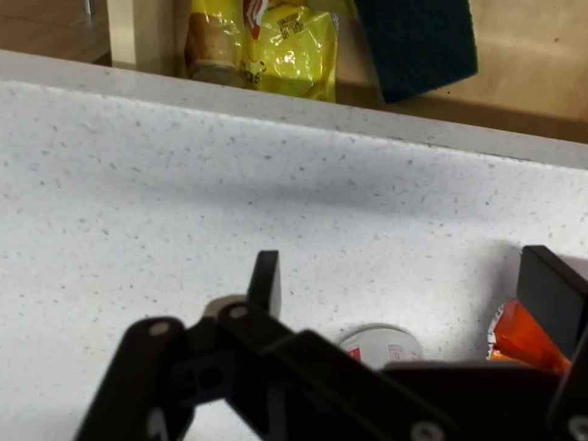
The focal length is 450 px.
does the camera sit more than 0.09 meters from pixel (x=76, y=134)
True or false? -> True
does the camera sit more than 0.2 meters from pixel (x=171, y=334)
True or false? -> False
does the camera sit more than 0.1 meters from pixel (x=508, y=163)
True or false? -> True
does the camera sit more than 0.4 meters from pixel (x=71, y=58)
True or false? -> False
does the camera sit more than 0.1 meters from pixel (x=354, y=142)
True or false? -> True
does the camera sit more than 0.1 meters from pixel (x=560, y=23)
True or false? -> True
